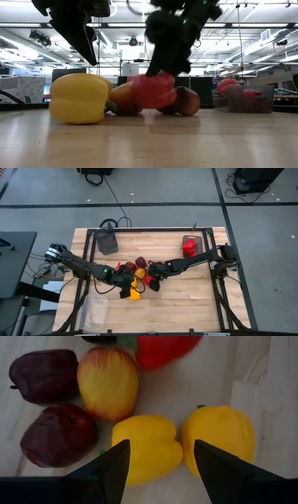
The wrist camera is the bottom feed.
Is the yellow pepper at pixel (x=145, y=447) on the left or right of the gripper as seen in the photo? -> left
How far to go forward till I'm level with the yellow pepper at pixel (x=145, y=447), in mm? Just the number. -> 35
